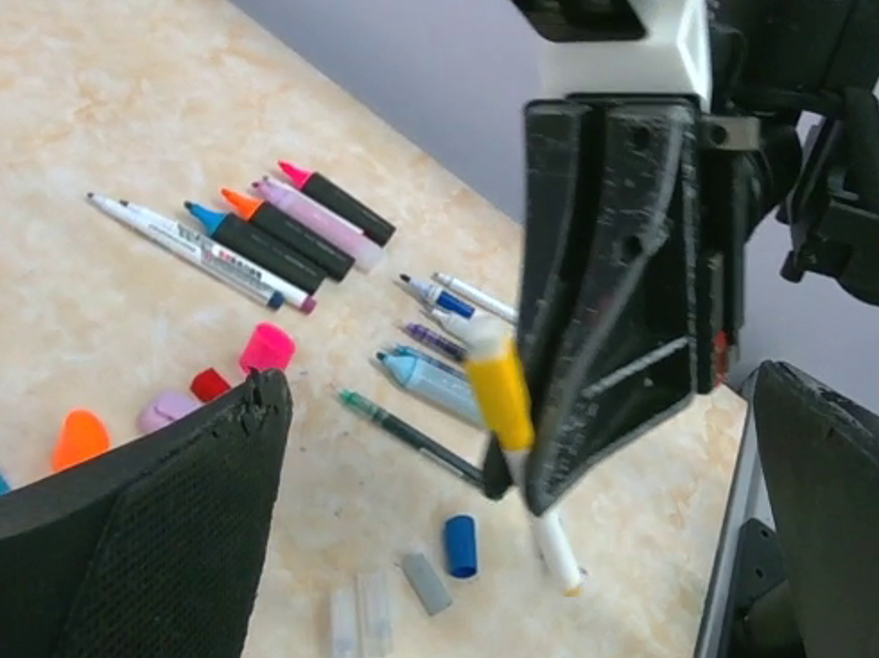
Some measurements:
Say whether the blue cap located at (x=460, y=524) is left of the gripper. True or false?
true
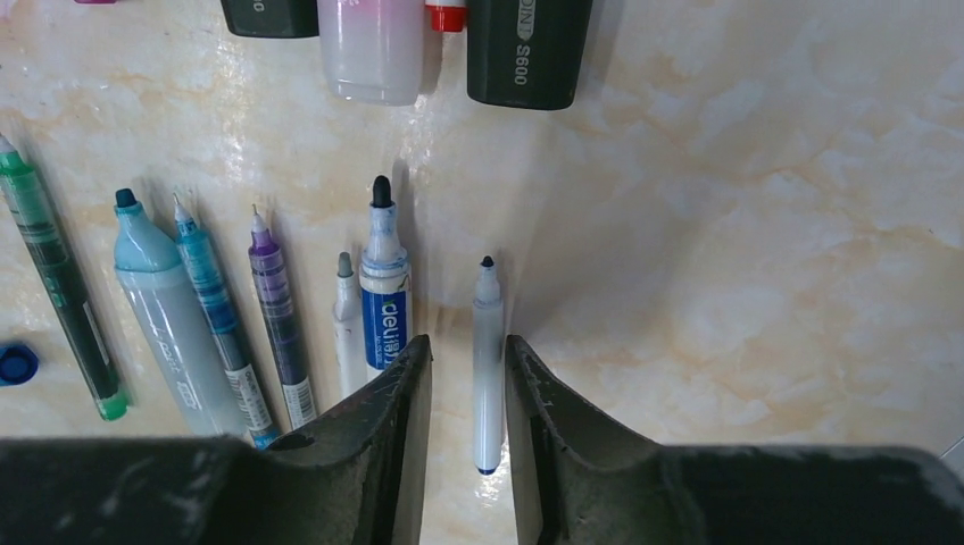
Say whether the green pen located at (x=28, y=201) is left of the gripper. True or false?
true
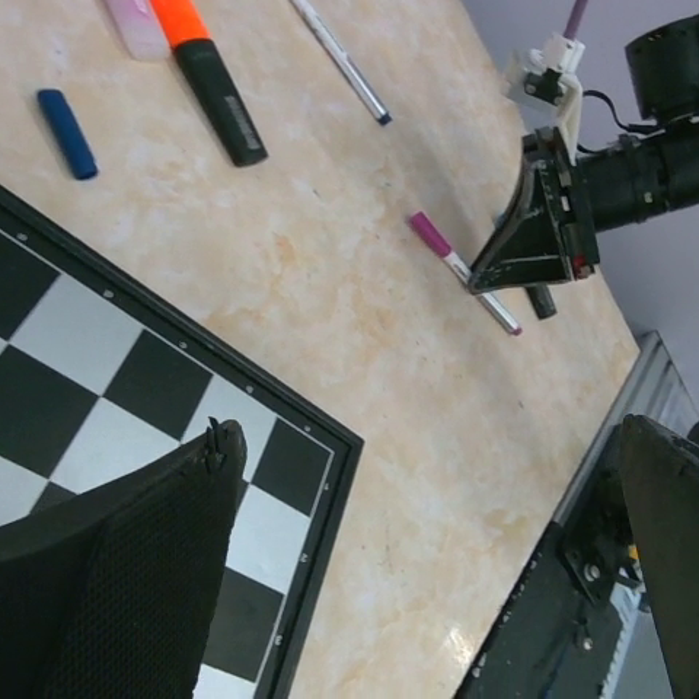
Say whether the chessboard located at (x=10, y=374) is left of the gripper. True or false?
true
